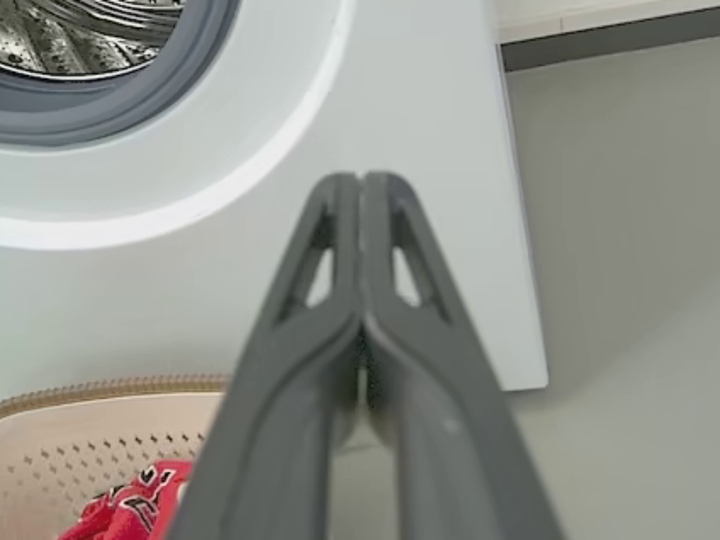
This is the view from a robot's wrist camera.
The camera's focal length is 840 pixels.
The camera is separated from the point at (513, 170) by 0.56m.
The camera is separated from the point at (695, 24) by 1.09m.
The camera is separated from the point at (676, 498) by 0.64m.
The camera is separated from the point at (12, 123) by 0.59m.
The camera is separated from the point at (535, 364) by 0.69m.
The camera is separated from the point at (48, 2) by 0.91m.
